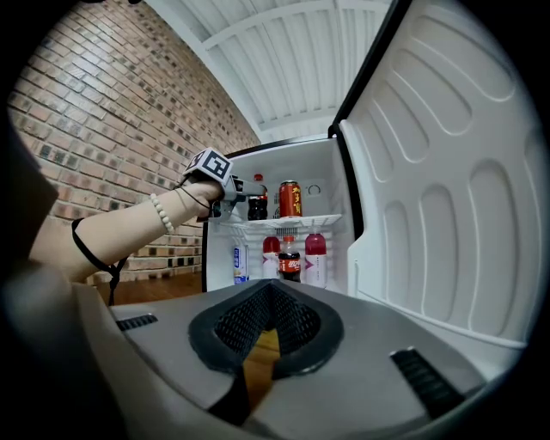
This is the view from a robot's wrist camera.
Query: depth from camera for the blue can located at [239, 263]
[cm] Digits only.
Result: 39.5
Query: I want the one farther from the camera, the spot at [301, 113] or the spot at [321, 102].
Result: spot at [301, 113]
Query: camera to the spot at [215, 266] distance pls
[cm] Digits only.
Result: 35.1
Query: I want to know how far the spot at [265, 229] is from the camera. [cm] Digits only.
Result: 48.7
Query: What's the depth of the spot at [223, 301] in this frame? [cm] Digits only.
Result: 7.2
Query: Can you estimate how far the blue can located at [239, 263] is from the spot at [215, 266]? [cm] Digits only.
Result: 7.6
Query: Find the distance between the spot at [377, 263] and the camera. [cm] Digits only.
Result: 15.7
Query: Work out how far the spot at [387, 239] is from the spot at [301, 113]. [cm] Digits only.
Result: 213.7
